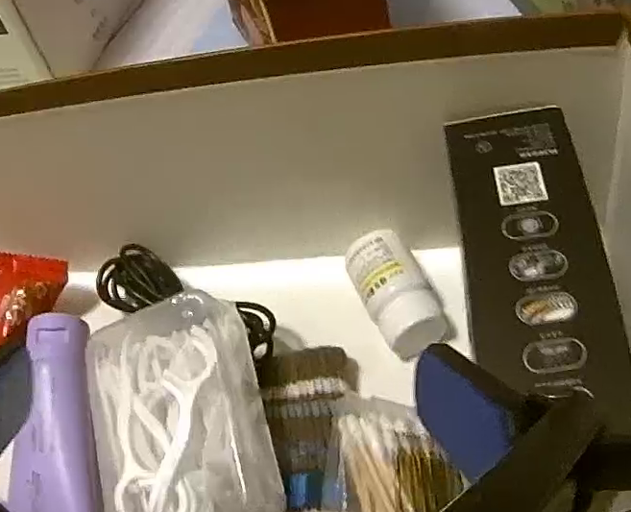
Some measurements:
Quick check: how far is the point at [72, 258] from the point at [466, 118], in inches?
approx. 7.9 inches

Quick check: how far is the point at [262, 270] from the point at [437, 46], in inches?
approx. 5.4 inches

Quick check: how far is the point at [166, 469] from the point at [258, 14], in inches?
approx. 8.9 inches

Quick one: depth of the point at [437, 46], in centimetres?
approx. 23.0 centimetres

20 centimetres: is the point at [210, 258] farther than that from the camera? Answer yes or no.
yes

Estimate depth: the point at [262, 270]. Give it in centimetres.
approx. 32.6 centimetres

